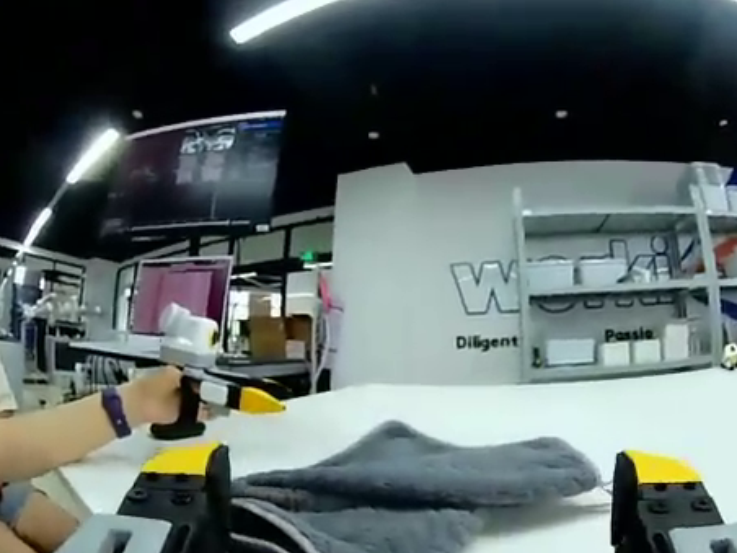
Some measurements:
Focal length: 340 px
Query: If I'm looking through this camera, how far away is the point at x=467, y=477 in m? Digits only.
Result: 0.225
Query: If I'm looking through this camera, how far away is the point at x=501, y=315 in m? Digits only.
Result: 2.686
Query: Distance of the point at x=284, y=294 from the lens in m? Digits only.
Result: 4.064
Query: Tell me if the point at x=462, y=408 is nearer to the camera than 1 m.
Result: yep
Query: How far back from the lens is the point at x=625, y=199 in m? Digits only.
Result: 2.447
